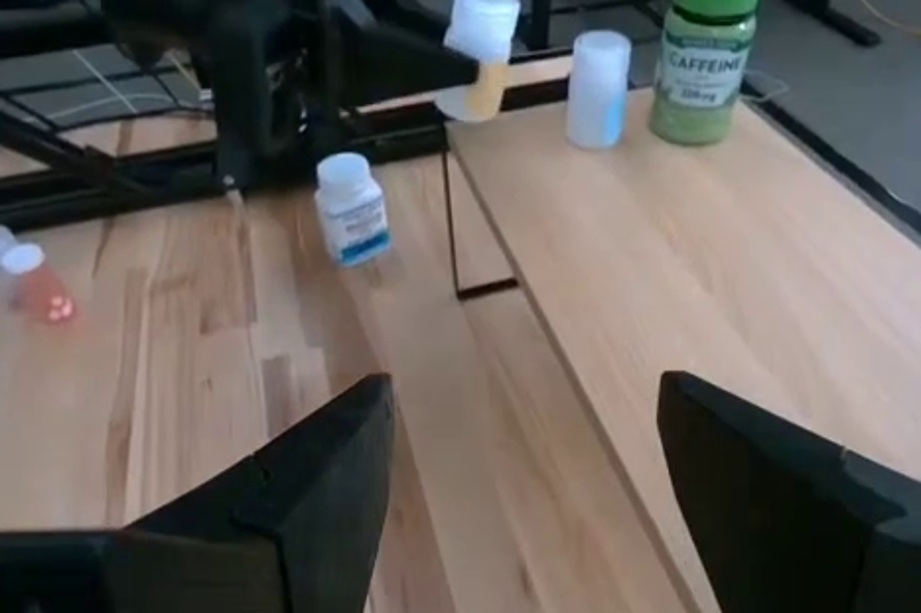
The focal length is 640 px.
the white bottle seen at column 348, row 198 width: 0.05 m
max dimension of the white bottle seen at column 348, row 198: 0.09 m
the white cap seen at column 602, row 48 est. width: 0.03 m
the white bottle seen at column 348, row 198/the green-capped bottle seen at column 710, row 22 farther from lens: the white bottle
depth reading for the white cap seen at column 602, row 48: 0.35 m
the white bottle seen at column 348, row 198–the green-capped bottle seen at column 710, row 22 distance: 0.28 m
